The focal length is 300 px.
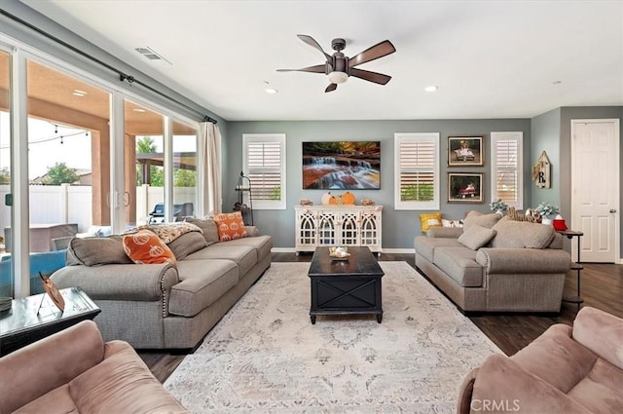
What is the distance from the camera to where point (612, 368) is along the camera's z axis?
1224 mm

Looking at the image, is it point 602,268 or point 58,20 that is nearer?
point 58,20

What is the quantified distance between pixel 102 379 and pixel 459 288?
2903mm

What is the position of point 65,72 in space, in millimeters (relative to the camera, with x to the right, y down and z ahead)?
(-2124, -1161, 2549)

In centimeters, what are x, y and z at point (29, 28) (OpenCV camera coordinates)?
(-206, -130, 216)

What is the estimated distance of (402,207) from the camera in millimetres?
5867

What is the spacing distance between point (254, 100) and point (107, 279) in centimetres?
329

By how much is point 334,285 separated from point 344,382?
0.91 m

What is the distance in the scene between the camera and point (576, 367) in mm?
1228

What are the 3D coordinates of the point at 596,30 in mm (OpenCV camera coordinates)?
(2464, -1525, 2553)

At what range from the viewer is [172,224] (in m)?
3.61

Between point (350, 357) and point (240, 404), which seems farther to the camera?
point (350, 357)

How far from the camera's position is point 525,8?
2.23m

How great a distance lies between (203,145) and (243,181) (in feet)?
4.24

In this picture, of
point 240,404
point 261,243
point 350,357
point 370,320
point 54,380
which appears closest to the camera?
point 54,380

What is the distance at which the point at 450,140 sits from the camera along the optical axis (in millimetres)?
5781

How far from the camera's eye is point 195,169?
16.2 ft

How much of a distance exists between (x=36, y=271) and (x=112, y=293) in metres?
0.71

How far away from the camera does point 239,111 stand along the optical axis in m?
5.23

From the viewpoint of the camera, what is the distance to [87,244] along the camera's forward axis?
2.37 meters

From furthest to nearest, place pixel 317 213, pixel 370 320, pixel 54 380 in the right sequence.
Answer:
pixel 317 213 → pixel 370 320 → pixel 54 380

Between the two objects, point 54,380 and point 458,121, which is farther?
point 458,121

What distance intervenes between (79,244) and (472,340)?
3.24 metres
